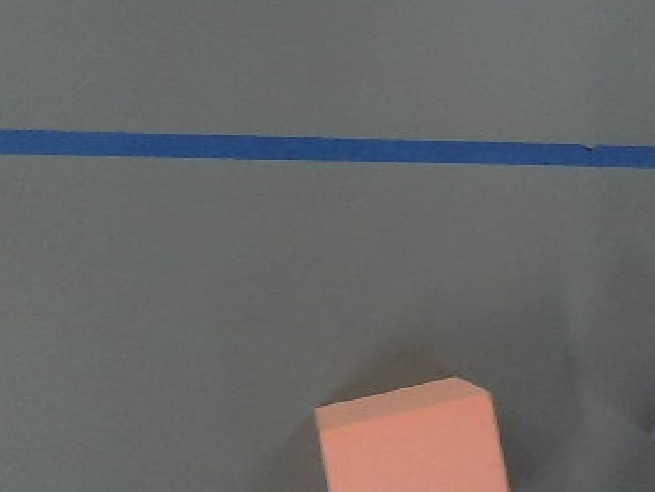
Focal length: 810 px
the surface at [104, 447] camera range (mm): 334
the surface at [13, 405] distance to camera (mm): 333
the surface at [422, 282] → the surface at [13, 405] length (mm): 168
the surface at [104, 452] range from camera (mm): 333
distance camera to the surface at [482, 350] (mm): 343
